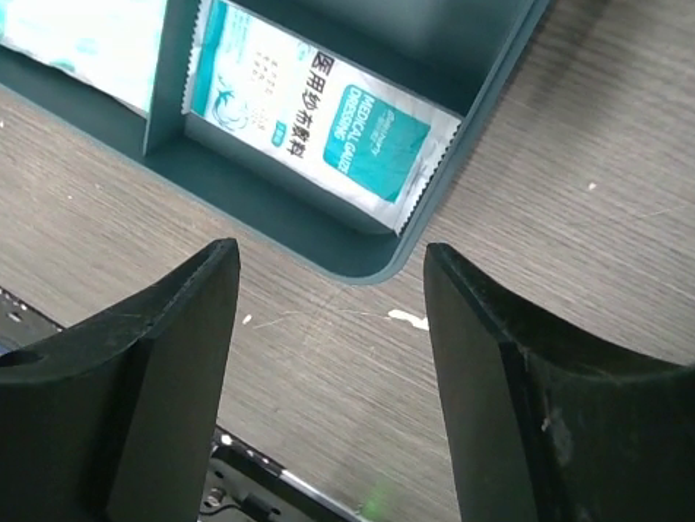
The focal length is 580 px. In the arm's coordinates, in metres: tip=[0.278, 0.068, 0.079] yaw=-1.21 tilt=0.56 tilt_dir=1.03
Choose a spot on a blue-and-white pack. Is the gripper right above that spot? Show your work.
Blue-and-white pack: pixel (354, 133)
Spot straight below the gripper: (393, 170)
Gap right in the image ≈ -0.015 m
Gap up in the image ≈ 0.011 m
Image right, in the arm's axes = (cos(yaw), sin(yaw)) = (cos(-1.21), sin(-1.21)) = (0.353, -0.936)
Image up, in the arm's axes = (-sin(yaw), cos(yaw)) = (0.936, 0.353)
Move = gap right * image right + gap up * image up = -0.015 * (0.353, -0.936) + 0.011 * (0.936, 0.353) = (0.005, 0.018) m
Goal = tip + move = (0.278, 0.068) + (0.005, 0.018) = (0.283, 0.086) m
Distance to move = sqrt(0.005^2 + 0.018^2) = 0.019 m
Lined up (within 0.02 m)? 0.019 < 0.02, so yes
